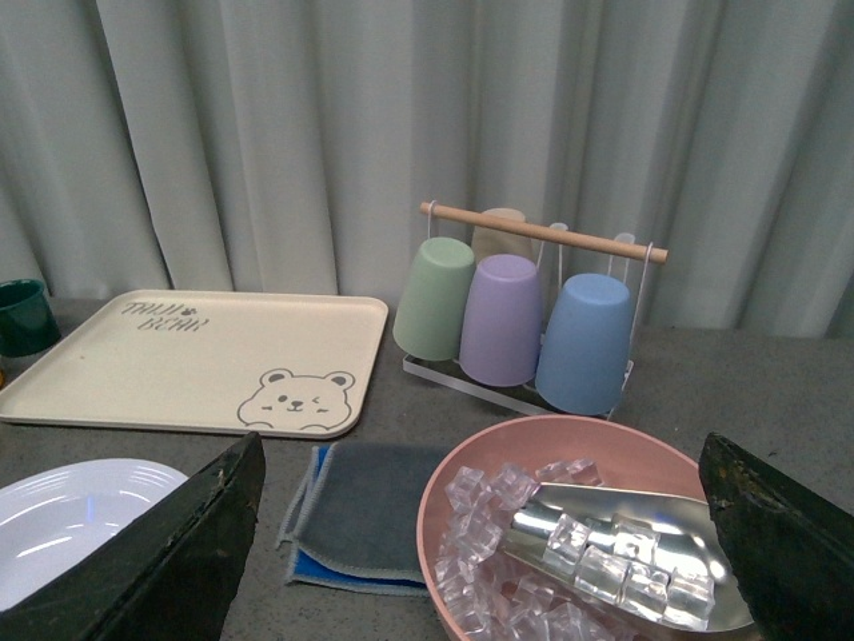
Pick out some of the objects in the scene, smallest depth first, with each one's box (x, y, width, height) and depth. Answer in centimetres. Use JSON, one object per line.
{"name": "clear ice cube", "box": [618, 562, 52, 59], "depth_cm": 28.4}
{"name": "clear ice cube", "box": [574, 545, 56, 59], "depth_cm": 29.7}
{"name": "metal ice scoop", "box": [500, 483, 258, 157], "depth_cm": 29.8}
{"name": "clear ice cube", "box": [611, 514, 50, 51], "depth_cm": 30.8}
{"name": "clear ice cube", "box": [543, 513, 48, 64], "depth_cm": 31.4}
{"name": "clear ice cube", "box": [451, 513, 52, 51], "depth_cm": 33.1}
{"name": "clear ice cube", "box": [446, 466, 40, 47], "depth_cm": 35.4}
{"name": "clear ice cube", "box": [490, 463, 48, 47], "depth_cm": 36.0}
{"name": "clear ice cube", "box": [570, 458, 34, 28], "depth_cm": 37.6}
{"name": "clear ice cube", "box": [535, 461, 39, 22], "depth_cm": 37.9}
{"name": "pink bowl", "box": [416, 415, 290, 226], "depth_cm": 38.1}
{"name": "white plate", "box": [0, 459, 187, 151], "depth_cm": 40.8}
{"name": "blue cup", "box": [535, 274, 99, 141], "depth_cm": 43.4}
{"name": "purple cup", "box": [459, 254, 84, 133], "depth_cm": 46.1}
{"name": "green cup", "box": [392, 236, 83, 125], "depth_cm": 50.8}
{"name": "cup drying rack", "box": [403, 200, 266, 215], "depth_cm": 54.2}
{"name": "beige cup", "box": [471, 208, 63, 55], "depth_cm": 57.9}
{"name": "cream bear tray", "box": [0, 290, 388, 149], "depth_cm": 61.2}
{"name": "green cup", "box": [0, 279, 60, 79], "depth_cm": 62.5}

